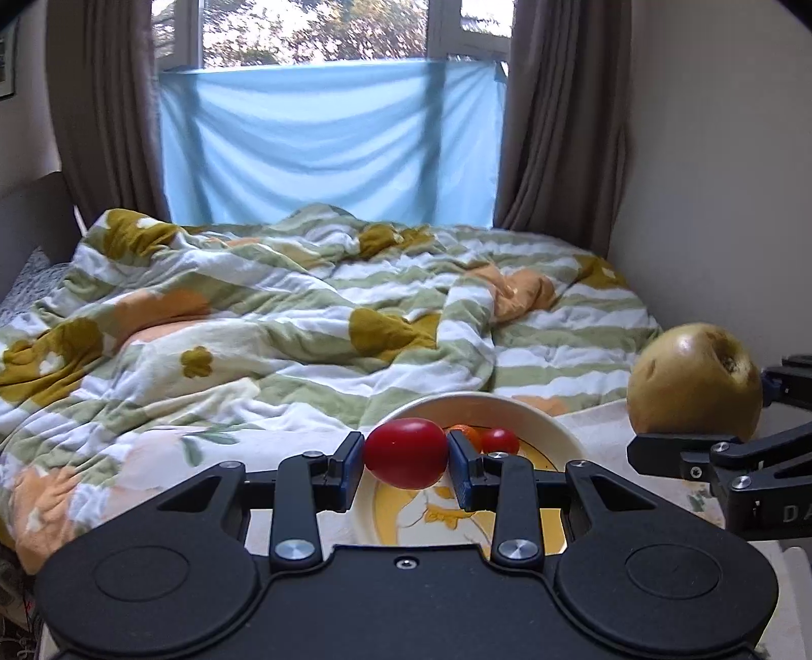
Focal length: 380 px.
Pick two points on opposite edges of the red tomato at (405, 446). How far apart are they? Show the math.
Real size: about 2.6 cm
Opposite edges: (405, 418), (405, 488)
Apparent size = 488 - 418 = 70 px
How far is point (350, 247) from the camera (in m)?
0.999
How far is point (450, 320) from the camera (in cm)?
70.1
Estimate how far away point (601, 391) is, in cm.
57.5
